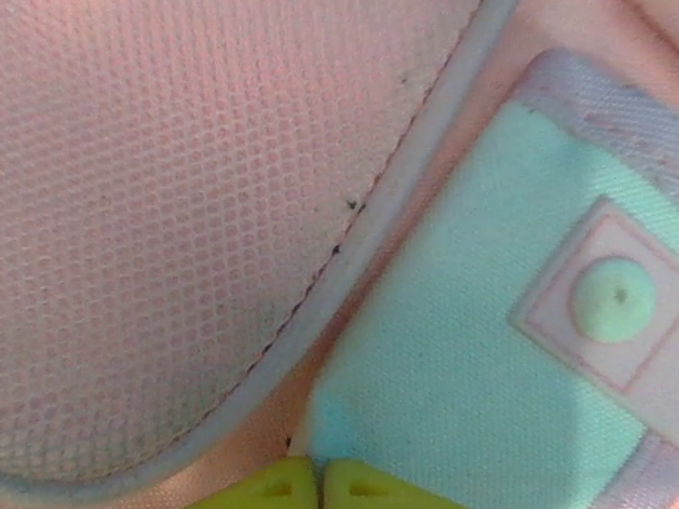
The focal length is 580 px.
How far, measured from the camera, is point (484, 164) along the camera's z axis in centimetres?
9.4

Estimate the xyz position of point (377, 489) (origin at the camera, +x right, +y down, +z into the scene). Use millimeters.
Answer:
(5, 32, 79)

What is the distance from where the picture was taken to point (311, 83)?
0.09m

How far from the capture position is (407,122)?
9.5cm

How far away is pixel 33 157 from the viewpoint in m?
0.09

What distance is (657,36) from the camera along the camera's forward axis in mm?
102

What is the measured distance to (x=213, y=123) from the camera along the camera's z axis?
0.300 ft

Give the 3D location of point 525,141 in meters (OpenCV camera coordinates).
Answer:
(0.030, -0.018, 0.094)

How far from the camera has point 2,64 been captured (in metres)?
0.09

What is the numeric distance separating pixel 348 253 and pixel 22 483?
6.1cm

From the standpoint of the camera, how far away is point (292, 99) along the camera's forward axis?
9.3 centimetres

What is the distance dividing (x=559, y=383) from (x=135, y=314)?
6.9 centimetres

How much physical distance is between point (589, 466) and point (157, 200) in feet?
0.27

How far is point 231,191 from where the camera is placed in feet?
0.30

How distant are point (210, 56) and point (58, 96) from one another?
0.02 meters

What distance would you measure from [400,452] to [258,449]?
0.97 inches

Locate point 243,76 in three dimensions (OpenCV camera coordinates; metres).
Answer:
(-0.015, -0.028, 0.092)

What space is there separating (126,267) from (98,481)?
3.4cm
